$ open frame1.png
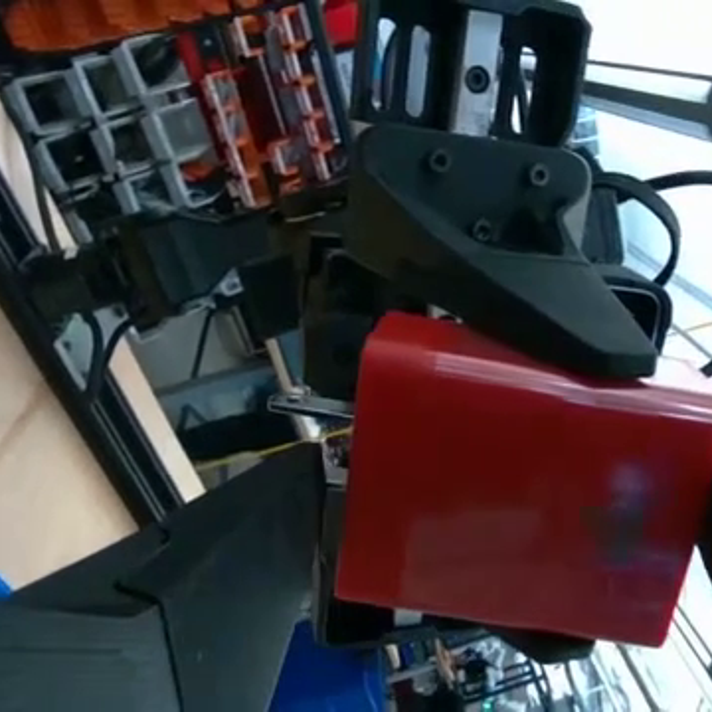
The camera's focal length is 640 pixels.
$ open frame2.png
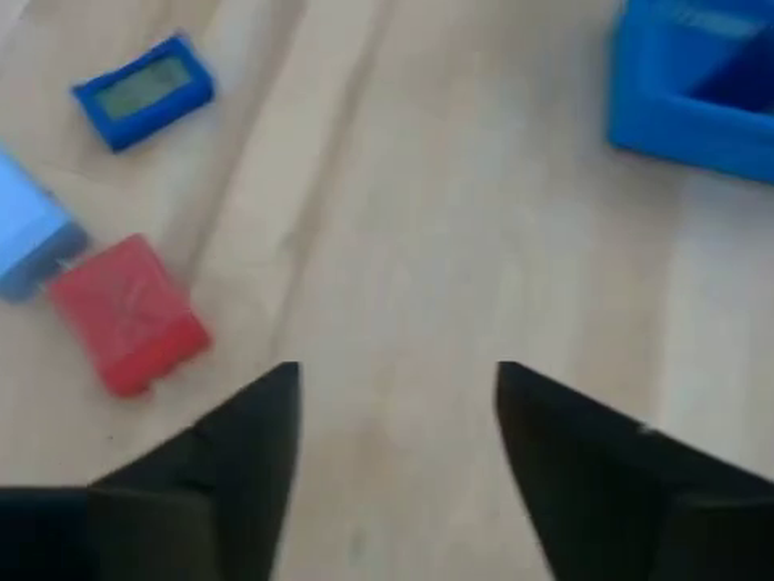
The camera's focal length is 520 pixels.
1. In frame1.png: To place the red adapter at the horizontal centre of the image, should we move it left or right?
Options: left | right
left
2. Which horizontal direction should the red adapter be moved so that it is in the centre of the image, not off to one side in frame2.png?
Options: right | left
right
